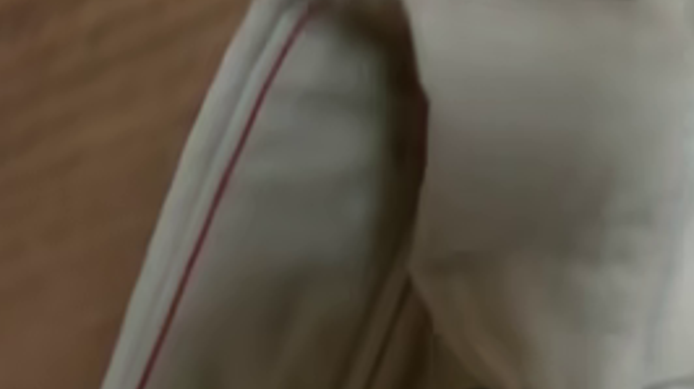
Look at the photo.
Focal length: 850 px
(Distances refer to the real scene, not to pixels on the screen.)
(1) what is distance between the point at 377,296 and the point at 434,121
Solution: ~3.2 cm.
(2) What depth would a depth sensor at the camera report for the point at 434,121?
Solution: ~14.6 cm.
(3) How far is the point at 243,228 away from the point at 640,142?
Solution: ~7.0 cm.
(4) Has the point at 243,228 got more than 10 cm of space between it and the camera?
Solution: Yes.
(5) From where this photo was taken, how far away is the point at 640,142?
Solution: ~13.9 cm.
